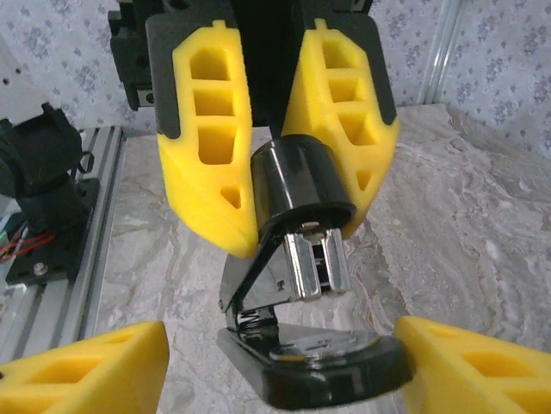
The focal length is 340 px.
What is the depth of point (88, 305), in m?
0.34
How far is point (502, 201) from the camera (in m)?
0.48
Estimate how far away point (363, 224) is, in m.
0.44
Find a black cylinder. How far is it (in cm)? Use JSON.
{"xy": [299, 189], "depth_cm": 8.2}
